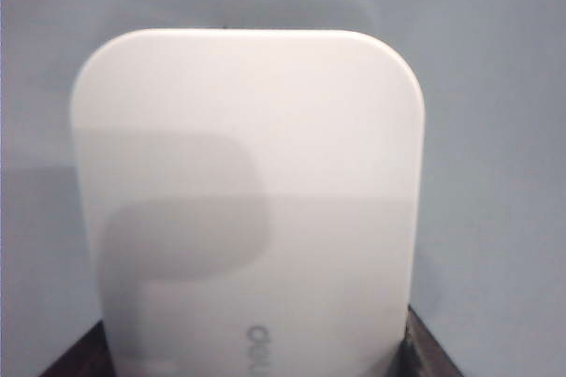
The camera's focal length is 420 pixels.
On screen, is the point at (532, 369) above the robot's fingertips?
no
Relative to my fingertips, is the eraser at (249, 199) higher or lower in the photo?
higher
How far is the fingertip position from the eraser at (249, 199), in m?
0.031
